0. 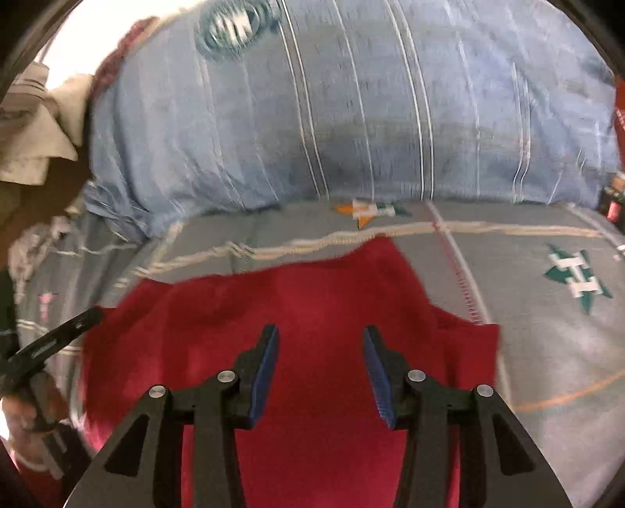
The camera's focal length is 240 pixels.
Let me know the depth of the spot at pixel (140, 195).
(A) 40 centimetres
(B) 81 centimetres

A

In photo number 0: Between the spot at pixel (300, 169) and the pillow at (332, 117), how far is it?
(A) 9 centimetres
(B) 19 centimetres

A

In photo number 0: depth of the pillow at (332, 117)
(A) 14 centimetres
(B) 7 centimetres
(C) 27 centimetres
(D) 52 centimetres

C

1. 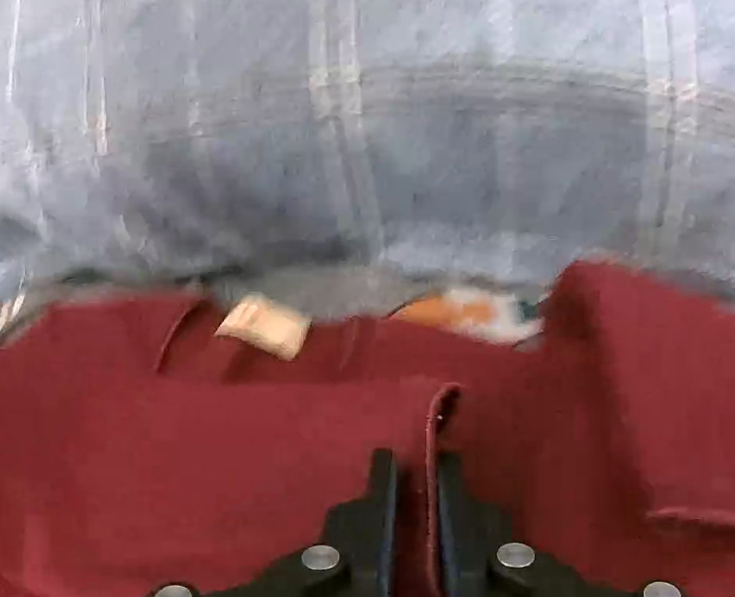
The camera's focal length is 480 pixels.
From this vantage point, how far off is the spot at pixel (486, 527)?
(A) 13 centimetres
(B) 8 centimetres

B

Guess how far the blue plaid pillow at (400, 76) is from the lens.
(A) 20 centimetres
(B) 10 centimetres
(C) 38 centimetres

A

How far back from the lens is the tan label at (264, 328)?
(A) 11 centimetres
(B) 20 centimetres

B

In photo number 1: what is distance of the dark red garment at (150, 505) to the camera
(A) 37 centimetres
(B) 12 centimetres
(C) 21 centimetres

B

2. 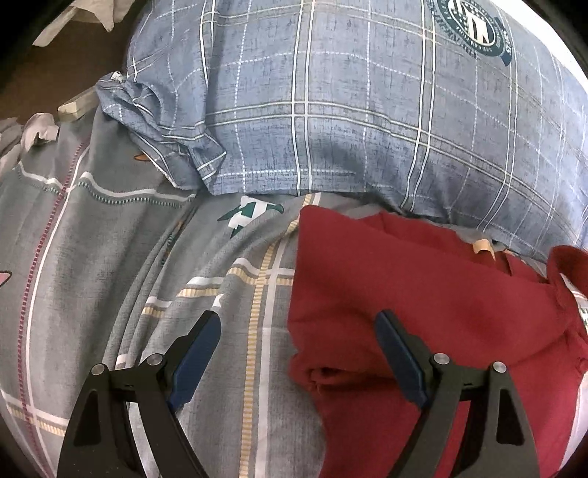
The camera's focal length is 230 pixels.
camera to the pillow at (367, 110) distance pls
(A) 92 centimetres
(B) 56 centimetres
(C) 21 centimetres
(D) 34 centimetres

C

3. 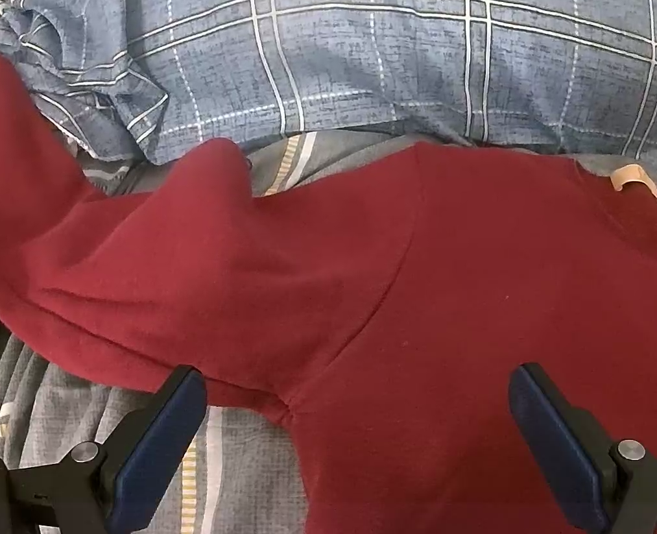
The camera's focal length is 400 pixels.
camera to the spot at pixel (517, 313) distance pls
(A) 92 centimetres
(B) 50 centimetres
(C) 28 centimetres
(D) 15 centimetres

D

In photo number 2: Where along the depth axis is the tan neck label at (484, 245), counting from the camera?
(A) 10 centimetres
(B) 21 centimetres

B

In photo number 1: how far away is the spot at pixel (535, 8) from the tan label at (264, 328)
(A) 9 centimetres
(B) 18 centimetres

B

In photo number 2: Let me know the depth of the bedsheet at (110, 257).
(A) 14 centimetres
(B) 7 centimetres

A

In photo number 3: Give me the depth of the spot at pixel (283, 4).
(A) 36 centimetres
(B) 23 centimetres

B

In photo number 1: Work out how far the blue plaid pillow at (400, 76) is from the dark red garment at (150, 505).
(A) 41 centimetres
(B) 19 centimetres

B

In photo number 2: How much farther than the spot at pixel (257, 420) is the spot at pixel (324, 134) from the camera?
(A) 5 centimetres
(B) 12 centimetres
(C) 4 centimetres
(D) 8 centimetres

B

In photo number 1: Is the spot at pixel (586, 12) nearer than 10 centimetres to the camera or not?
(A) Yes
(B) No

B

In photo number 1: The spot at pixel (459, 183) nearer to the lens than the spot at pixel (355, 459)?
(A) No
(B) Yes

A

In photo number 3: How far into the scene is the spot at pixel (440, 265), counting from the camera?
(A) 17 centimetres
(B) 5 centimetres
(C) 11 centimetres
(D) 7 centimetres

A

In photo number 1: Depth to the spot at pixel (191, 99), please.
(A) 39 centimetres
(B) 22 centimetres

B

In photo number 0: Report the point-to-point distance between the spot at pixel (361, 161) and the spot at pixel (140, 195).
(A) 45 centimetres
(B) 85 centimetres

A

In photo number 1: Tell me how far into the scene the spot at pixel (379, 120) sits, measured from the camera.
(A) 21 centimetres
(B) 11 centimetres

A

